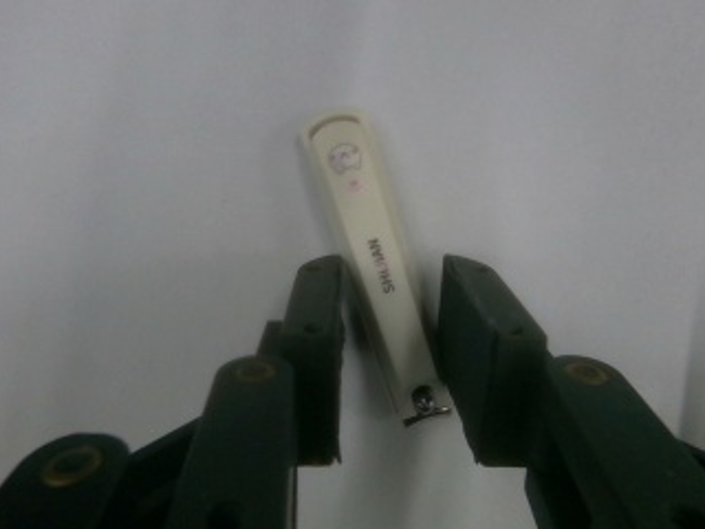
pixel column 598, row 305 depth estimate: 11.5 centimetres
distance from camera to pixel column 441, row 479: 11.4 centimetres
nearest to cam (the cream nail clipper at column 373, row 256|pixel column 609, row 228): The cream nail clipper at column 373, row 256
